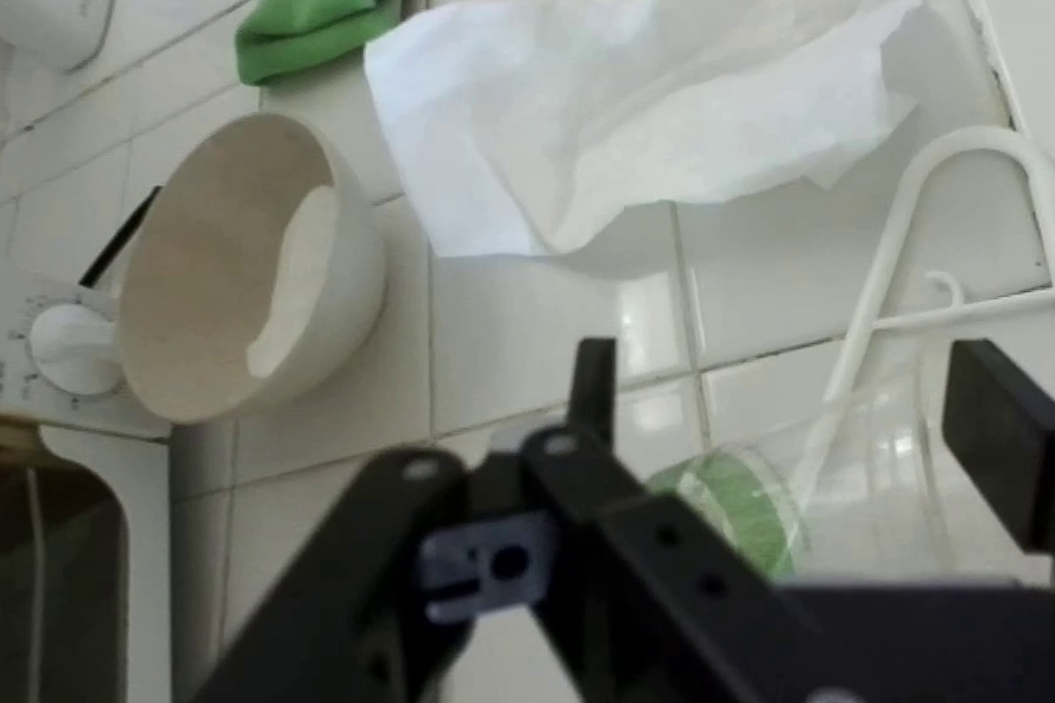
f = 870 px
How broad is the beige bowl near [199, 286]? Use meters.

Best guess: 0.120 m.

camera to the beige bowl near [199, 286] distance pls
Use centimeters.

Roughly 36.8 cm from the viewpoint.

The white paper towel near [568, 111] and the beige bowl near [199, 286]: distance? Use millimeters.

Best guess: 177 mm.

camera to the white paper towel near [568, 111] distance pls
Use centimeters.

It's about 32.8 cm away.

